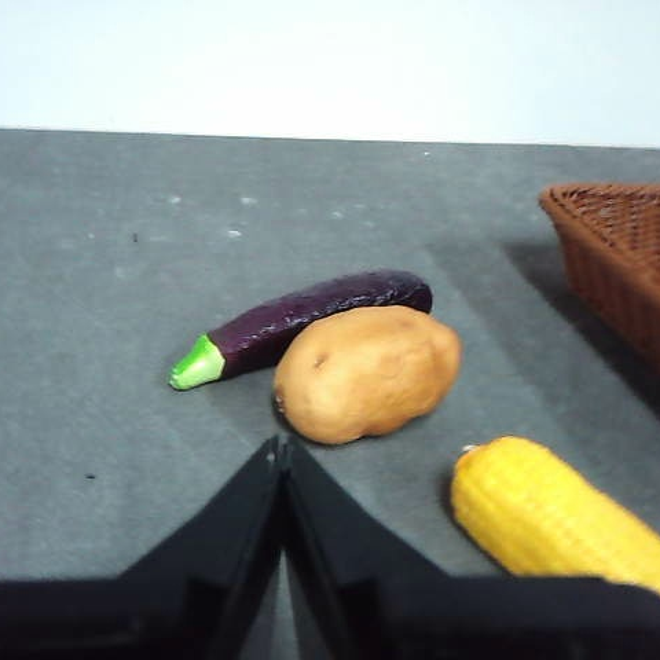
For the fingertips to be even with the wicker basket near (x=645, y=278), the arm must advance 21.5cm.
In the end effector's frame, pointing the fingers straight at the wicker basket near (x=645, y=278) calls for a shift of 19.8cm right and 2.1cm down.
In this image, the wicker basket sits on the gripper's right.
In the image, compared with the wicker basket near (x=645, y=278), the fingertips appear lower.
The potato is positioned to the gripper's right.
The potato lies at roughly 27.8cm from the camera.
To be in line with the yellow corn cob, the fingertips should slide 9.0cm right.
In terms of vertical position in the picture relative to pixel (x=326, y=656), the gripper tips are further up.
